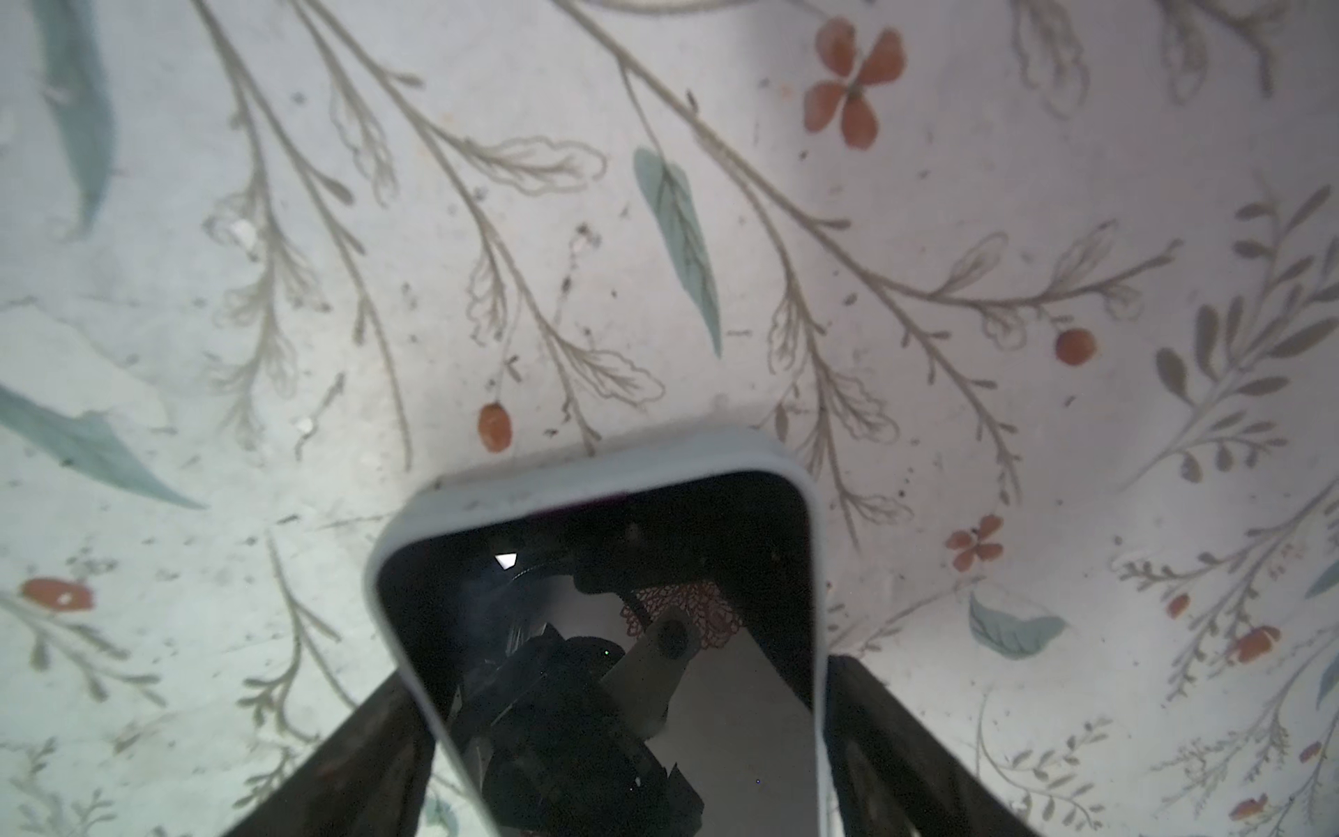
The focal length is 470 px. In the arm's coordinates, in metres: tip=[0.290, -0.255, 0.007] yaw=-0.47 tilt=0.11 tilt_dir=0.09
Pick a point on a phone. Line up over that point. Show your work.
Phone: at (593, 600)
Where the gripper would land: (637, 679)
Error right in the image ≈ -0.008 m
Error up in the image ≈ 0.027 m
Image right, in the arm's axes = (cos(yaw), sin(yaw)) = (cos(-0.47), sin(-0.47)) = (0.892, -0.453)
Image up, in the arm's axes = (-sin(yaw), cos(yaw)) = (0.453, 0.892)
Move = error right · image right + error up · image up = -0.008 · (0.892, -0.453) + 0.027 · (0.453, 0.892) = (0.005, 0.028) m
Goal = tip + move = (0.290, -0.255) + (0.005, 0.028) = (0.295, -0.227) m
Length of the move = √(0.005² + 0.028²) = 0.028 m
Already lined up (within 0.02 m)? 0.028 ≥ 0.02, so no
